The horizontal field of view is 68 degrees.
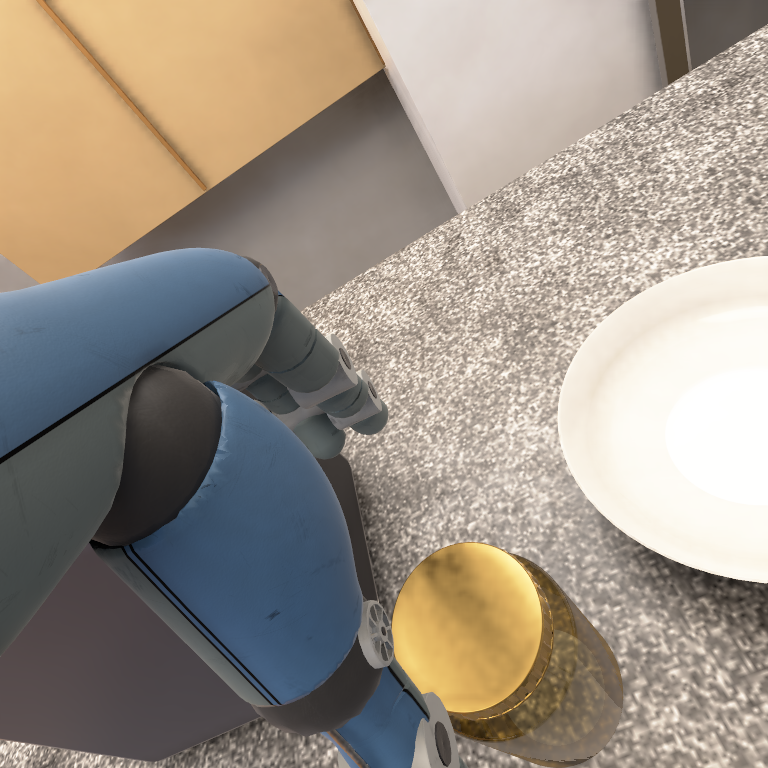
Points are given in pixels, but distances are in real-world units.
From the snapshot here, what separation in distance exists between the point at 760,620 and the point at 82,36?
1389 millimetres

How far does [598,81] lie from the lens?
1085 millimetres

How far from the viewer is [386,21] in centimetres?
94.5

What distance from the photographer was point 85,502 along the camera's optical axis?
0.299 feet

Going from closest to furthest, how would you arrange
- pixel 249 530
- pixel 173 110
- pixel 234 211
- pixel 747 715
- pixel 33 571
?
pixel 33 571
pixel 249 530
pixel 747 715
pixel 173 110
pixel 234 211

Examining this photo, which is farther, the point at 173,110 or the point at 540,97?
the point at 173,110

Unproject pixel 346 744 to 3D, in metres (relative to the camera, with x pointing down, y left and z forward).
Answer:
(0.096, 0.010, 0.151)

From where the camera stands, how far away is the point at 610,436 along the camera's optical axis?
465mm

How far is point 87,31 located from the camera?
1100mm

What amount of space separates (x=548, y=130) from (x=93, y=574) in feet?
3.744

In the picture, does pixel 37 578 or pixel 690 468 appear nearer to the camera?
pixel 37 578

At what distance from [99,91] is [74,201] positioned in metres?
0.263

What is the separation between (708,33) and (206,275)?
2128mm

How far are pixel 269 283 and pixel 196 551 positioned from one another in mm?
111

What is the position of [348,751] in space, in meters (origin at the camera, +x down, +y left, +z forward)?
(0.098, 0.009, 0.151)

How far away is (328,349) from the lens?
0.241 metres

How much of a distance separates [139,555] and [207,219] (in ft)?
6.025

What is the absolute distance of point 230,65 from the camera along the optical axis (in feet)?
3.897

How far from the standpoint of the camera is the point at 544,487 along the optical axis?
1.603ft

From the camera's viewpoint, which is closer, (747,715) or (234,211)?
(747,715)

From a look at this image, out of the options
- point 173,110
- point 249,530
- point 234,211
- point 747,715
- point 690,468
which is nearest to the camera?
point 249,530

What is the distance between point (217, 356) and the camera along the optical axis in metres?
0.142

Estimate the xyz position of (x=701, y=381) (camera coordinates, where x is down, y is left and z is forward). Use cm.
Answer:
(-0.2, -26.2, 46.6)
